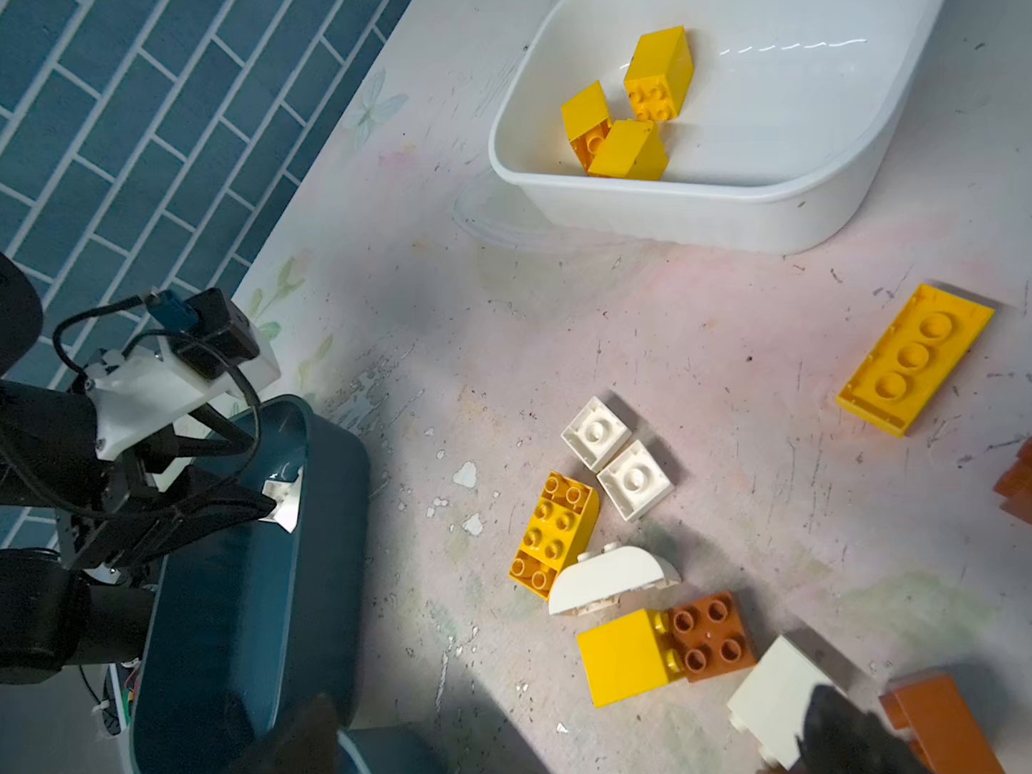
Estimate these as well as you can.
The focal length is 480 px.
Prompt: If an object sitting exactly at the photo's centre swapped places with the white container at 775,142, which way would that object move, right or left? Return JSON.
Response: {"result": "right"}

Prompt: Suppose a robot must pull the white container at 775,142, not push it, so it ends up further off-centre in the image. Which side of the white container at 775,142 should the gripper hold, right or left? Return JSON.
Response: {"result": "right"}

